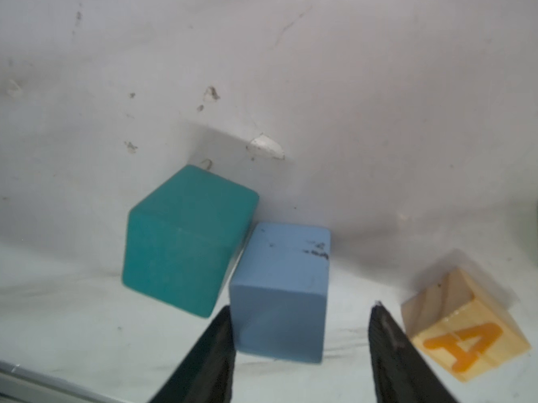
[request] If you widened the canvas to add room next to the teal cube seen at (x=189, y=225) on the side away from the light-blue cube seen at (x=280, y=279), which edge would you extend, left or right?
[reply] Left
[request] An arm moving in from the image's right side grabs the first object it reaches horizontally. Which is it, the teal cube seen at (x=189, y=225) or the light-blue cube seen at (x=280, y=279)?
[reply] The light-blue cube
